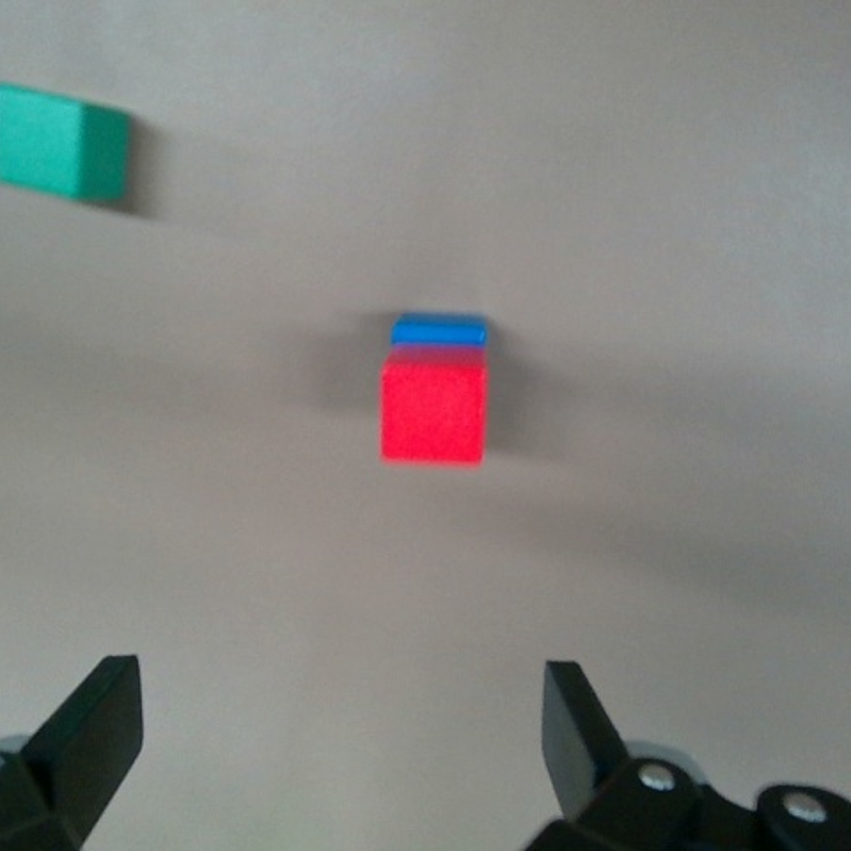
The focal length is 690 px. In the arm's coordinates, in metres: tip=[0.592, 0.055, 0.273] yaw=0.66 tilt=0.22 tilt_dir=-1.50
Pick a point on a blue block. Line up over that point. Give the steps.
Blue block: pixel (438, 328)
Spot straight below the gripper: (412, 447)
Gap right in the picture ≈ 0.009 m
Gap up in the picture ≈ 0.047 m
Picture right, in the arm's axes = (cos(yaw), sin(yaw)) = (cos(0.66), sin(0.66)) = (0.790, 0.613)
Picture up, in the arm's axes = (-sin(yaw), cos(yaw)) = (-0.613, 0.790)
Move = gap right × picture right + gap up × picture up = 0.009 × (0.790, 0.613) + 0.047 × (-0.613, 0.790) = (-0.022, 0.043) m
New position = tip + move = (0.592, 0.055) + (-0.022, 0.043) = (0.570, 0.098) m
Length of the move = √((-0.022)² + 0.043²) = 0.048 m
Already lined up (within 0.02 m)? 0.048 ≥ 0.02, so no
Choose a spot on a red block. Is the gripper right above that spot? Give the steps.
Red block: pixel (435, 408)
Spot straight below the gripper: (412, 447)
Gap right in the picture ≈ 0.010 m
Gap up in the picture ≈ 0.020 m
Picture right, in the arm's axes = (cos(yaw), sin(yaw)) = (cos(0.66), sin(0.66)) = (0.790, 0.613)
Picture up, in the arm's axes = (-sin(yaw), cos(yaw)) = (-0.613, 0.790)
Move = gap right × picture right + gap up × picture up = 0.010 × (0.790, 0.613) + 0.020 × (-0.613, 0.790) = (-0.004, 0.022) m
New position = tip + move = (0.592, 0.055) + (-0.004, 0.022) = (0.588, 0.077) m
Length of the move = √((-0.004)² + 0.022²) = 0.022 m
Lined up (within 0.02 m)? 0.022 ≥ 0.02, so no
